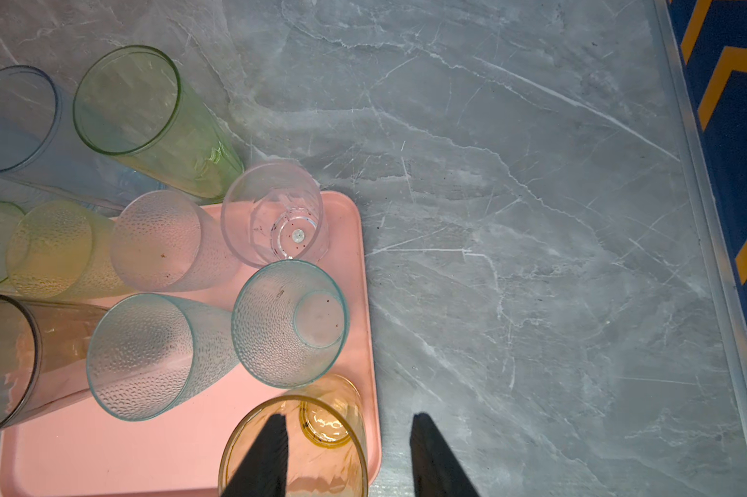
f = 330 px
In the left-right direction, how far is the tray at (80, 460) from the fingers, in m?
left 0.279 meters
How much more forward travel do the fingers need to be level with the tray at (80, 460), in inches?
5.5 inches
